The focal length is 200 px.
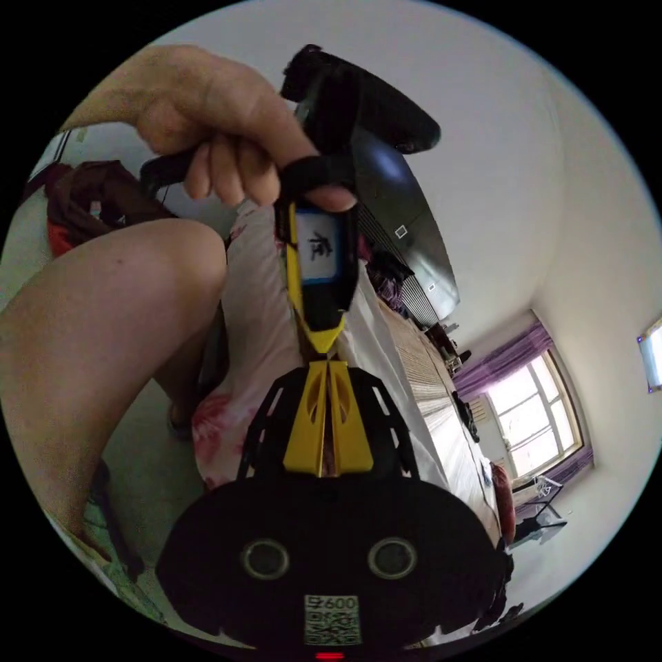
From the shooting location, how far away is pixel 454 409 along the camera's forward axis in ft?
3.628

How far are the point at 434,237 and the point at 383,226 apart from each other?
1.912ft

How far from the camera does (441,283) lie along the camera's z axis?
1.996 metres

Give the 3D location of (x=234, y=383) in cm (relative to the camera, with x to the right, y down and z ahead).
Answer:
(-15.5, 7.2, 30.3)

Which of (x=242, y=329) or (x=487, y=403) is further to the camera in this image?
(x=487, y=403)

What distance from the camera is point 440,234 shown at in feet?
4.757

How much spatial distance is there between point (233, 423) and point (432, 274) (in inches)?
84.74

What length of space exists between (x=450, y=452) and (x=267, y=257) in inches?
37.77

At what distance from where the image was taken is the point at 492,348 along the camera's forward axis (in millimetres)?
3999

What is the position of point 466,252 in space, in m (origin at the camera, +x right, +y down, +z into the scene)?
(1.523, -0.955, 1.710)

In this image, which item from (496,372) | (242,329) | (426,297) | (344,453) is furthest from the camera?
(496,372)

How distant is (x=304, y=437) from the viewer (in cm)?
6.8

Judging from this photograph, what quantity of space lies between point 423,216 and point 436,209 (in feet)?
0.528

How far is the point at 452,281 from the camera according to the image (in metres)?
2.016

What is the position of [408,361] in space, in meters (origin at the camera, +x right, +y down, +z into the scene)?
(0.353, 0.092, 0.809)

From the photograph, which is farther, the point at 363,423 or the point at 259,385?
the point at 259,385

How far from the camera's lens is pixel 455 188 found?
111.4 cm

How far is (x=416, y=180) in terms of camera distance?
1.036 m

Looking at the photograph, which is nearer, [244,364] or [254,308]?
[244,364]

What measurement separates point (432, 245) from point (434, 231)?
0.481 ft

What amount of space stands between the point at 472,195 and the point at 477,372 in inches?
172.75

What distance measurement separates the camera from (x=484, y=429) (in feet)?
12.022

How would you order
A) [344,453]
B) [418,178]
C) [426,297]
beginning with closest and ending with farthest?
[344,453] → [418,178] → [426,297]
